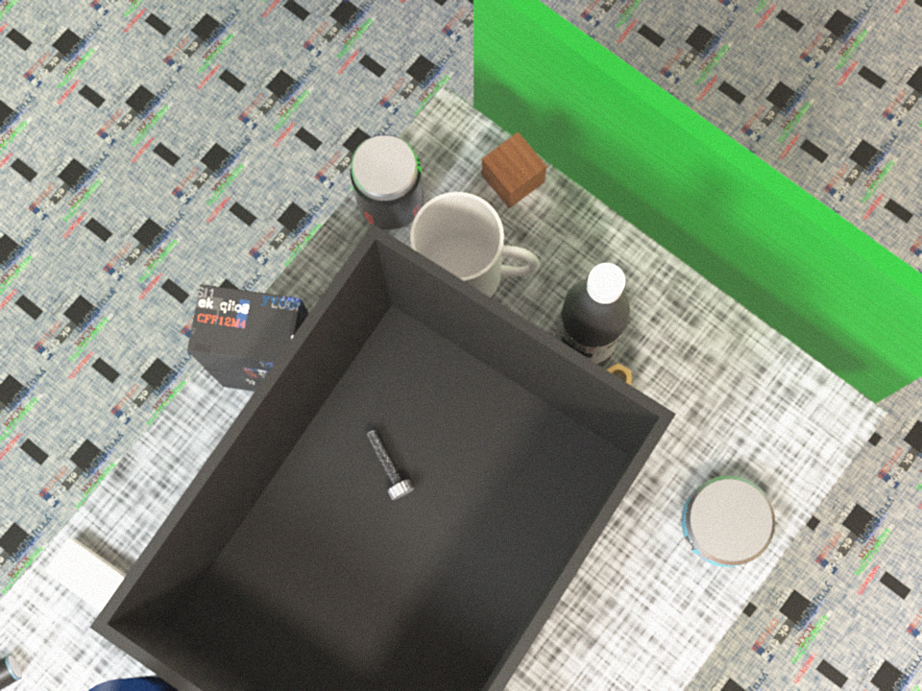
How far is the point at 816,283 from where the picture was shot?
1.297m

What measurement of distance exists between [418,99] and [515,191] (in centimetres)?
112.3

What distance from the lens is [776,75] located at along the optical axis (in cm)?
235.9

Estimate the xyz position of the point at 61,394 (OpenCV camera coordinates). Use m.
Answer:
(-0.696, 0.086, 2.238)

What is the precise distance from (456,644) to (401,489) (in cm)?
15.5

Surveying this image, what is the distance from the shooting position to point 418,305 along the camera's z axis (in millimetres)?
1223

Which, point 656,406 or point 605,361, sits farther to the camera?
point 605,361

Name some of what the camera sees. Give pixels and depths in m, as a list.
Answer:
- can (728, 521): 1.212 m
- jar (387, 181): 1.224 m

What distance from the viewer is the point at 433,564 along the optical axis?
123.7 cm

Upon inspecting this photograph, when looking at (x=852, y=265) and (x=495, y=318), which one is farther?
(x=852, y=265)

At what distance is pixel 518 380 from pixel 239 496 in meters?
0.290

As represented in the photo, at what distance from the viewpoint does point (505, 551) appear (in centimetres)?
124.0

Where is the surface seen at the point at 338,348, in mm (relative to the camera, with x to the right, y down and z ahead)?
(-114, 3, 1195)

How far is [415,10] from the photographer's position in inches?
94.35

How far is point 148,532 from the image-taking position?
1251 millimetres

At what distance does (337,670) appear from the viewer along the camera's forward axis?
121.6cm

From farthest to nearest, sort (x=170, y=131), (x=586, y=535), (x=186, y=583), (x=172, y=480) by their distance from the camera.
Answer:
(x=170, y=131) → (x=172, y=480) → (x=186, y=583) → (x=586, y=535)

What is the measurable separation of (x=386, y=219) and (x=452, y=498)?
284mm
